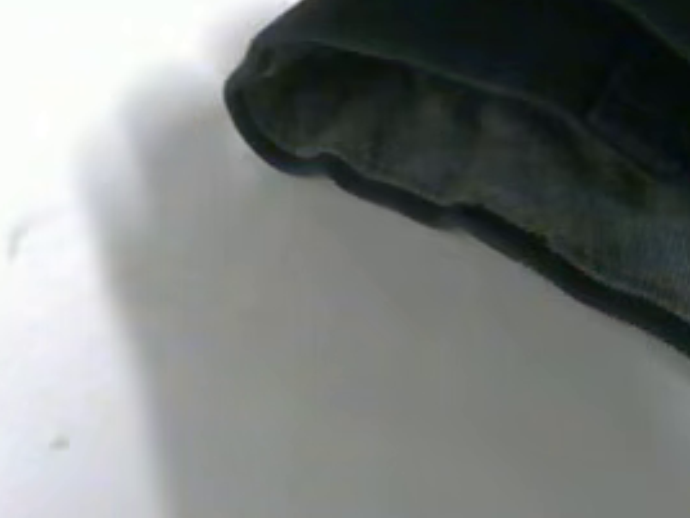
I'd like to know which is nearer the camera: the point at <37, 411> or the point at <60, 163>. the point at <37, 411>
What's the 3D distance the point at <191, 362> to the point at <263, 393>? 0.9 inches
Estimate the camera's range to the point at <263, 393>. 10.3 inches
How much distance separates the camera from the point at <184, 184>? 12.1 inches
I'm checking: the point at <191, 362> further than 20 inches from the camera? nope
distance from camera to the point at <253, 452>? 10.0 inches
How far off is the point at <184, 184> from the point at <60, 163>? 1.8 inches
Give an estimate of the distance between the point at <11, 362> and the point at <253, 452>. 3.1 inches
